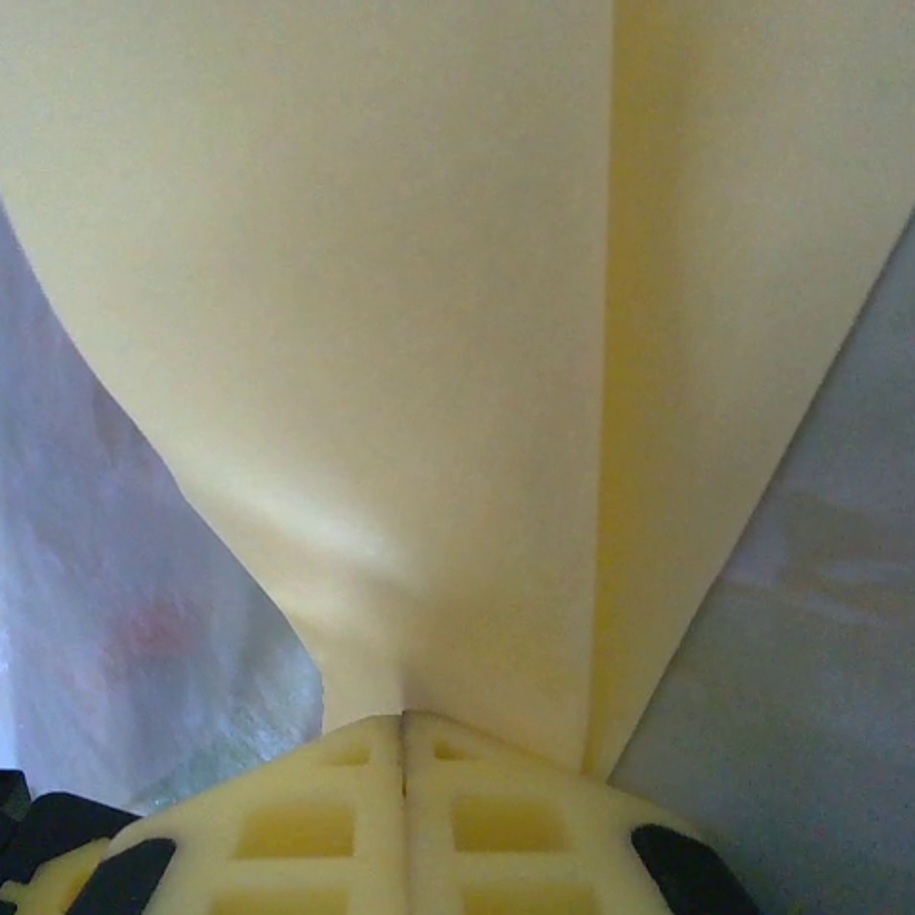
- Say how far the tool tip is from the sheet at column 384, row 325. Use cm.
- The sheet at column 384, row 325 is 5 cm away.
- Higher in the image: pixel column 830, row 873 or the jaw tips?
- In the image, the jaw tips appear higher than pixel column 830, row 873.
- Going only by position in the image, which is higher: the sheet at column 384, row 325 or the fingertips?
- The sheet at column 384, row 325 is higher in the image.
